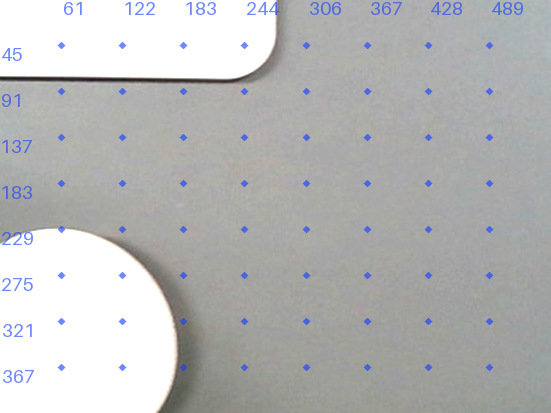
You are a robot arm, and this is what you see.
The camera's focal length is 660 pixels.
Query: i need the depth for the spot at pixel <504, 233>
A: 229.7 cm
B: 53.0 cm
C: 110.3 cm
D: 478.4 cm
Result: B
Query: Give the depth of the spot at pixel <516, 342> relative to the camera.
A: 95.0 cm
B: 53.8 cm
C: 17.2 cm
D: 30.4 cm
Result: B
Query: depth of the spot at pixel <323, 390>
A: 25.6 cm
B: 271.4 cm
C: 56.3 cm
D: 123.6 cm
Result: C
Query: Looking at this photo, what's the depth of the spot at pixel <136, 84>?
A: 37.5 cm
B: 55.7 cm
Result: B
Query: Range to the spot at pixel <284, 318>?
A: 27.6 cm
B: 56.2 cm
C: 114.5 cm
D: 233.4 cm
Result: B
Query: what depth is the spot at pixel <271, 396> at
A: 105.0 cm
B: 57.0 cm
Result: B
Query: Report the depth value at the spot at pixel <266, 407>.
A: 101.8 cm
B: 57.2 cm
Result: B
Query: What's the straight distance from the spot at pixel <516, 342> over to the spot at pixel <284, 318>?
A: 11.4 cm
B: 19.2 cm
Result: B
